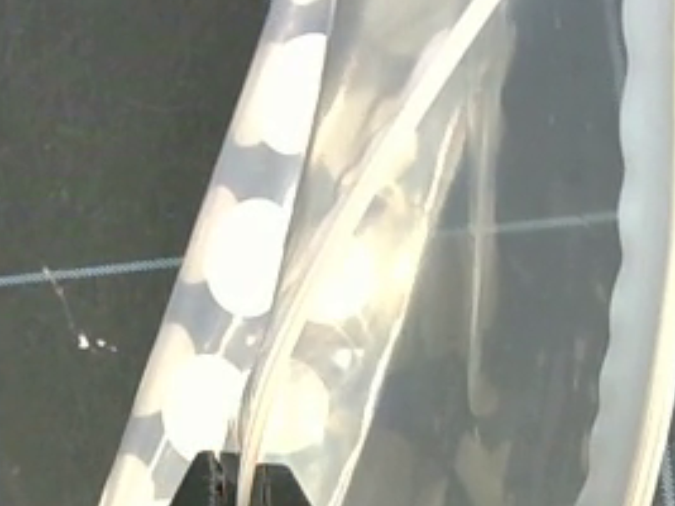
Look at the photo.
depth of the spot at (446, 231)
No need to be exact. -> about 31 centimetres
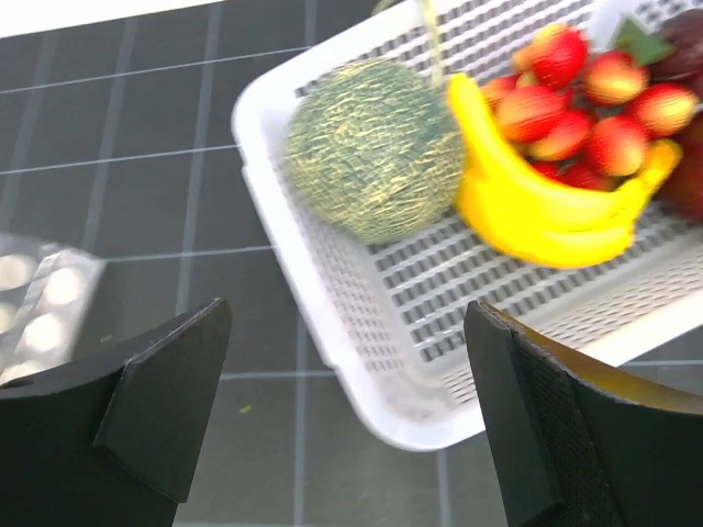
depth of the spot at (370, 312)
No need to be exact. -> about 30 centimetres
